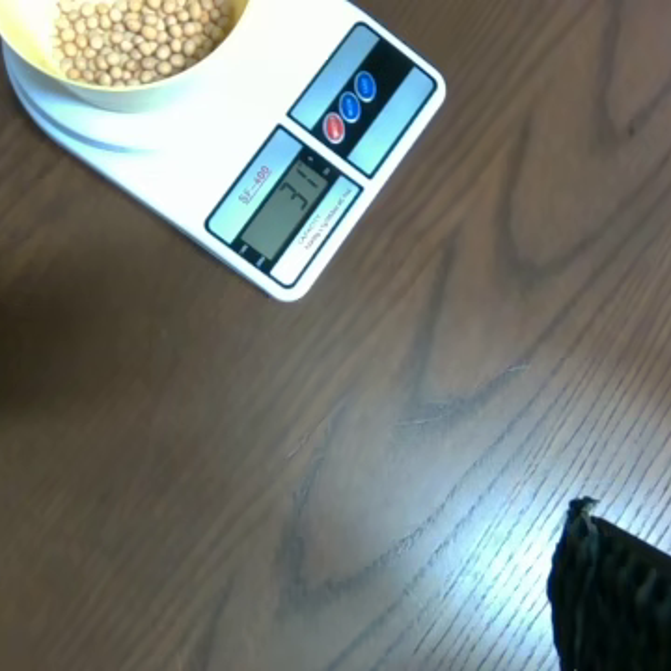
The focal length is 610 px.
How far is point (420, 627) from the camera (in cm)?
30.5
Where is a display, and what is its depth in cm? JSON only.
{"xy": [287, 207], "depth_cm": 31.1}
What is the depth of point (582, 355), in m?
0.326
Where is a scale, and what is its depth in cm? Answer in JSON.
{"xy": [258, 161], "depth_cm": 31.0}
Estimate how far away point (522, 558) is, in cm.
31.1
